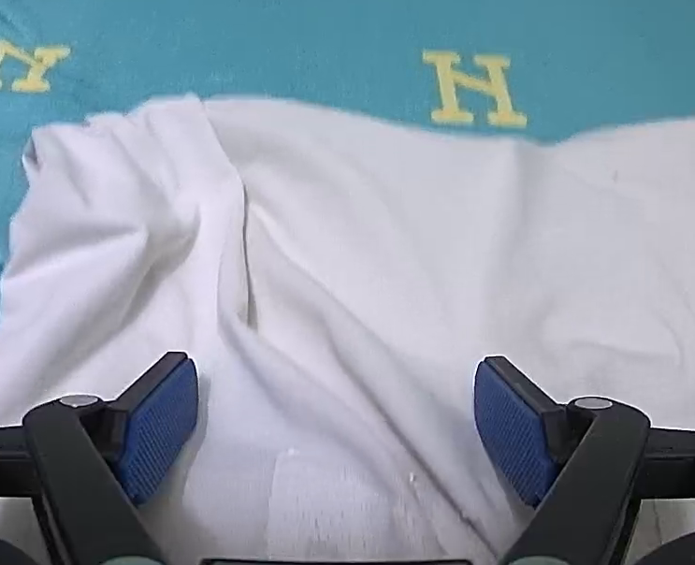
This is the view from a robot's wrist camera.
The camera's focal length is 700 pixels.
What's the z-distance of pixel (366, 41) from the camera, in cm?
Looks like 31.6 cm.
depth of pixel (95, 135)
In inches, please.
It's roughly 7.8 in from the lens.
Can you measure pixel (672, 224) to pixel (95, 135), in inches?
Around 7.9 in, point to point.
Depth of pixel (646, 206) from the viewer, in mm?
Somewhere near 243 mm.
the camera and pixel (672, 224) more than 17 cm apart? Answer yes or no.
Yes.
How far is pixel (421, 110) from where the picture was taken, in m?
0.292 m or so.
